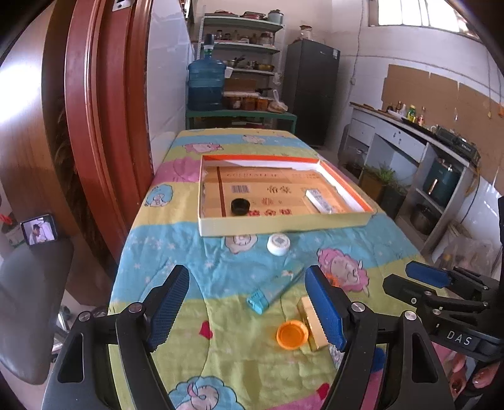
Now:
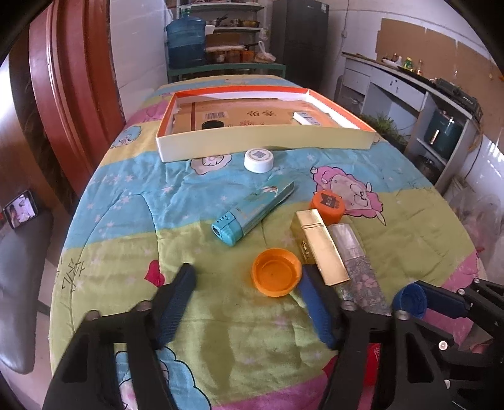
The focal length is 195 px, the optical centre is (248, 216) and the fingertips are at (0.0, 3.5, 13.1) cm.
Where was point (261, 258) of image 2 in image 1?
[284, 325]
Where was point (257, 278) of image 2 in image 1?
[279, 337]
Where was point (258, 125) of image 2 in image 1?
[279, 212]
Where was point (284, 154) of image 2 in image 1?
[298, 237]
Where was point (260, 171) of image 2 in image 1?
[279, 254]
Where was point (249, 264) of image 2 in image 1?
[273, 327]
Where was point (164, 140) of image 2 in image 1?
[204, 221]
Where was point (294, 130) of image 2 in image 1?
[306, 218]
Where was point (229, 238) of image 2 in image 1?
[260, 310]
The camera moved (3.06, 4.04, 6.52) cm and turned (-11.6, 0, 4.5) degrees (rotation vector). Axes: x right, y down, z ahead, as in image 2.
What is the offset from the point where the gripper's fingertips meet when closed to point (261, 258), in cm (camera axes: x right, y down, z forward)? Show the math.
Match in image 1: (284, 325)
Lens distortion: too large to triangulate
Depth by eye ≈ 11.9 cm
Right of the camera = (x − centre x) × depth / focal length = (261 − 248) × 11.9 / 195 = 0.8 cm
Down from the camera = (y − centre y) × depth / focal length = (258 − 216) × 11.9 / 195 = 2.6 cm
From the fingertips = (right, down, depth) − fingertips = (0.8, 2.6, 11.9) − (0.0, 3.5, 13.1) = (0.8, -0.9, -1.2) cm
Between the fingers? maybe
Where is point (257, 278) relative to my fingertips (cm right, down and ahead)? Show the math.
Match in image 1: (279, 337)
Lens distortion: too large to triangulate
Depth by eye ≈ 11.2 cm
Right of the camera = (x − centre x) × depth / focal length = (257 − 248) × 11.2 / 195 = 0.5 cm
Down from the camera = (y − centre y) × depth / focal length = (278 − 216) × 11.2 / 195 = 3.6 cm
From the fingertips = (right, down, depth) − fingertips = (0.5, 3.6, 11.2) − (0.0, 3.5, 13.1) = (0.5, 0.1, -1.9) cm
Between the fingers? yes
